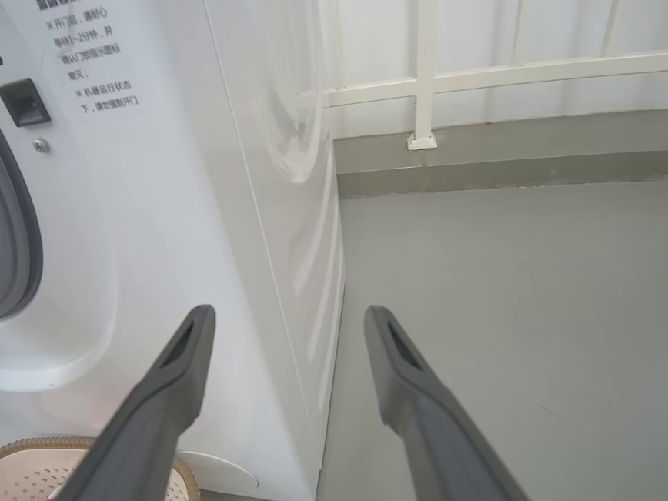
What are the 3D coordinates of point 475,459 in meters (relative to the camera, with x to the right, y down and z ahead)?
(0.023, 0.034, 0.062)

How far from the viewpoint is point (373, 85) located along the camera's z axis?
111.6 cm

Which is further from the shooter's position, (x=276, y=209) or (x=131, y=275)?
(x=276, y=209)

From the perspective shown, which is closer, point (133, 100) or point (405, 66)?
point (133, 100)

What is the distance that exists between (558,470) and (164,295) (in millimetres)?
518

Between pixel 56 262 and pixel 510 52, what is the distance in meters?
1.23

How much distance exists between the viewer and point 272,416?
0.988 feet

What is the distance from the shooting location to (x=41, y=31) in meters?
0.15

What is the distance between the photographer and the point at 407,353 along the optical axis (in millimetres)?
88

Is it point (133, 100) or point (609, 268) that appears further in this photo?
point (609, 268)

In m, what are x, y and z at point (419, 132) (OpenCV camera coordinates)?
(0.228, -0.324, 1.120)

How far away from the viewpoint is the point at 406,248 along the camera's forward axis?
2.941 feet

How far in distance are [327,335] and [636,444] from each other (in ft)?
1.36

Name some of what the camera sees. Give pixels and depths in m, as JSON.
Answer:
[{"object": "white railing", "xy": [425, 71], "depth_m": 1.041}]

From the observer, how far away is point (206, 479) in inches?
15.73

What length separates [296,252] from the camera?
0.36m

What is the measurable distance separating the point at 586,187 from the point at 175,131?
112.8 centimetres

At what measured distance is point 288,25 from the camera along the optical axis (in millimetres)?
357
